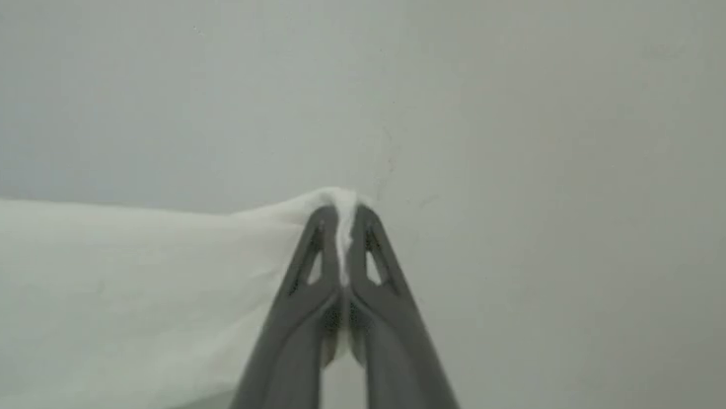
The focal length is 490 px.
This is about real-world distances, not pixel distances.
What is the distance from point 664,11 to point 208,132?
270 mm

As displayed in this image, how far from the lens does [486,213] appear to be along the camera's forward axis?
29.9 cm

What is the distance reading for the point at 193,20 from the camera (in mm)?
260

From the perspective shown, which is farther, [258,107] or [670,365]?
[670,365]

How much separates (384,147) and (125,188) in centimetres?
15.4

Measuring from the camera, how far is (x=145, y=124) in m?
0.279

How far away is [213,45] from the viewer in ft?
0.870

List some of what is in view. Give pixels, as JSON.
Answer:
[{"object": "garment", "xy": [16, 301]}]

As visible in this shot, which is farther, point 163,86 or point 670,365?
point 670,365

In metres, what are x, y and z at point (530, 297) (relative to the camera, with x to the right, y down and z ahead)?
(0.108, 0.060, 0.317)

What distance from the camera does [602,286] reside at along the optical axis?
1.061ft

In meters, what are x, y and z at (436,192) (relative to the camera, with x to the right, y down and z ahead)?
(0.044, -0.008, 0.291)

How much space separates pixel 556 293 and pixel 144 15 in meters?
0.300

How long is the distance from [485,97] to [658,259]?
163 mm

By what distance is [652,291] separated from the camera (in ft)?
1.074

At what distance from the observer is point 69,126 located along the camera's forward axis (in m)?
0.280

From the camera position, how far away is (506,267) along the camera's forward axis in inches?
12.17
